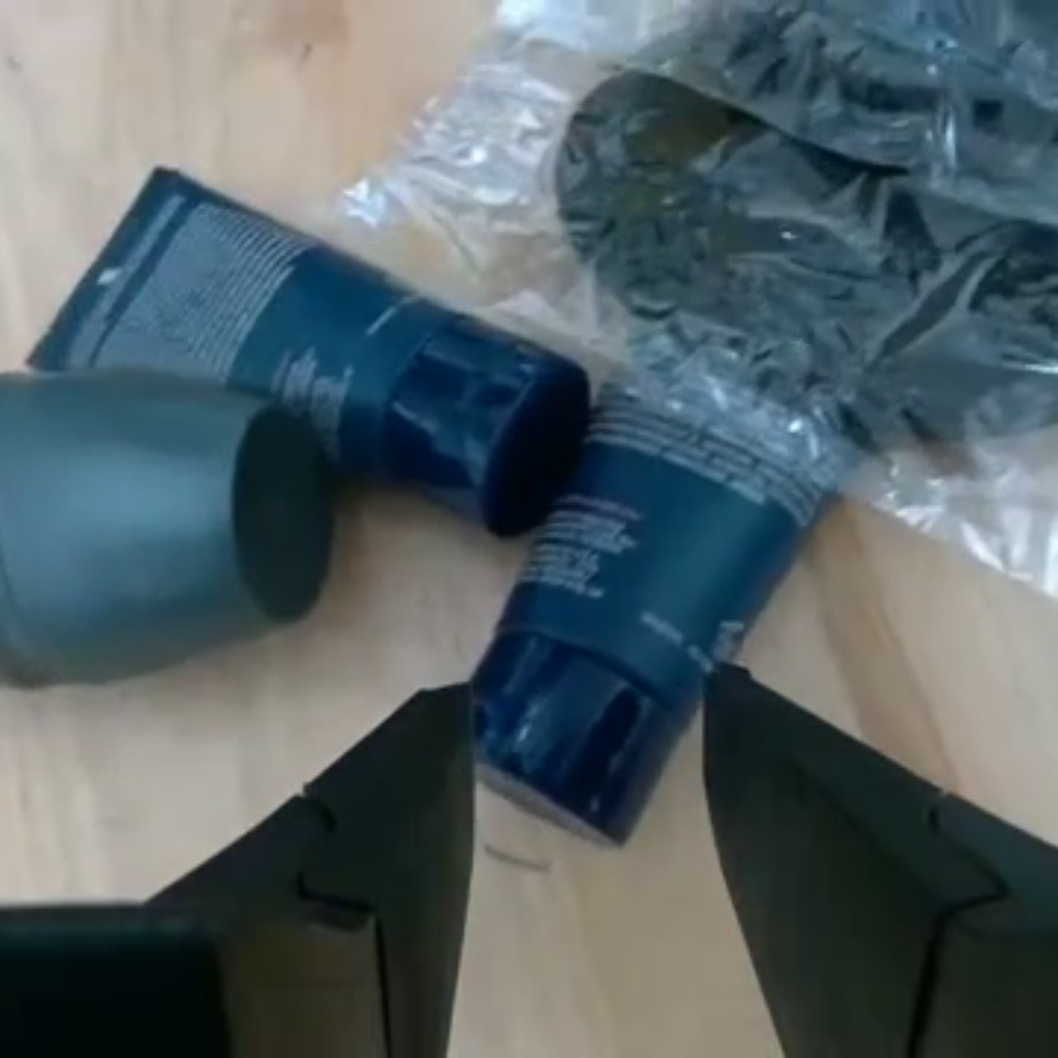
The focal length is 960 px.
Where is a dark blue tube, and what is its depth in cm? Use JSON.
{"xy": [648, 601], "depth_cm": 12.3}
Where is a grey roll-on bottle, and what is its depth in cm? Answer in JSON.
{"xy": [1, 524], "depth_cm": 12.2}
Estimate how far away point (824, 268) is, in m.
0.138
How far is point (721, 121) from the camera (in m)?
0.148
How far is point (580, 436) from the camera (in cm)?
13.7
